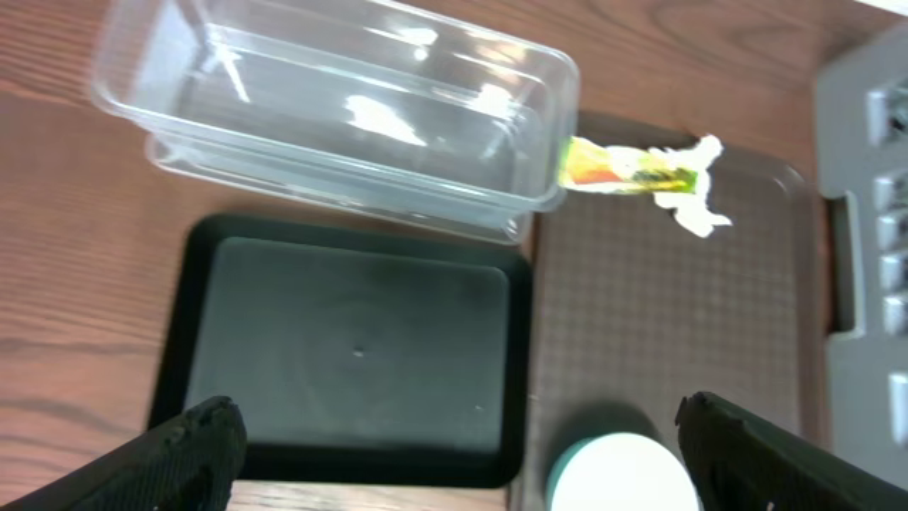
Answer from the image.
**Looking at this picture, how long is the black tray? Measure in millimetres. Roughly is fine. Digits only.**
284

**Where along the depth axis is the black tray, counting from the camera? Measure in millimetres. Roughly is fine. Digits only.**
381

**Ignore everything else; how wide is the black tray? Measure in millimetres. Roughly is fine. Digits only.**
196

